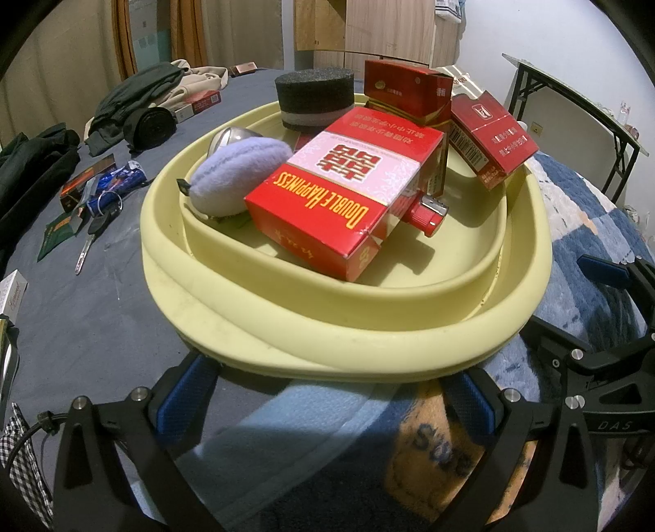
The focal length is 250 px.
> Quick one: depth of point (278, 65), in centimetres? Format: JSON
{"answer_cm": 165.4}
> How much distance separates the camera from point (371, 62), in centimetres? Format: JSON
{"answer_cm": 9.0}
> Guess how far point (138, 372) is from the lens. (in centimetres) Format: JSON
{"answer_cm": 9.4}
> Tell me how far into the scene point (356, 208) sits, measured from the camera. (in centimetres) Format: JSON
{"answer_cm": 8.5}
> In this picture, how far from the camera is point (410, 158), in centimetres? Format: JSON
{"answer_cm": 8.9}
